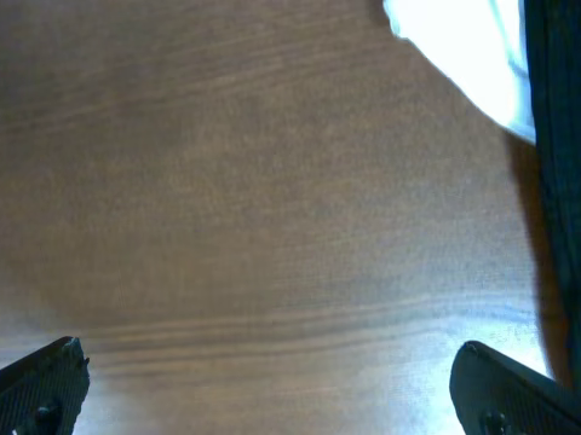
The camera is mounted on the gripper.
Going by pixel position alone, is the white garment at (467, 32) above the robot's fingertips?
Yes.
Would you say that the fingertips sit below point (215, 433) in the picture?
No.
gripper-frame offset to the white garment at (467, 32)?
11.5 cm to the right, 7.5 cm up, 18.1 cm forward.
